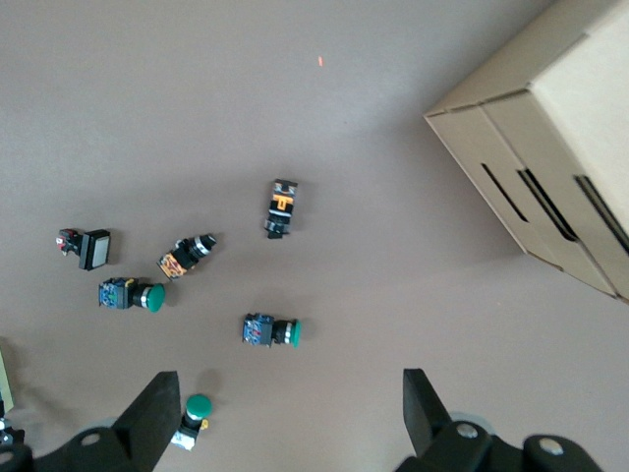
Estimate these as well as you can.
Input: Estimate, in the real 3D scene, the distance from the spot at x=164, y=385 to the spot at x=13, y=207.
Output: approximately 522 millimeters
Input: What's the range from the camera to the spot at x=13, y=207?
Output: approximately 508 millimeters
Input: what is distance of the spot at x=611, y=33 to the camera
Output: approximately 234 millimeters
Input: Could you tell me how far apart the spot at x=289, y=332 and the spot at x=511, y=273 really are?
Output: approximately 325 millimeters
Input: At what distance from the camera does the spot at x=164, y=385 appear?
Output: approximately 136 millimeters
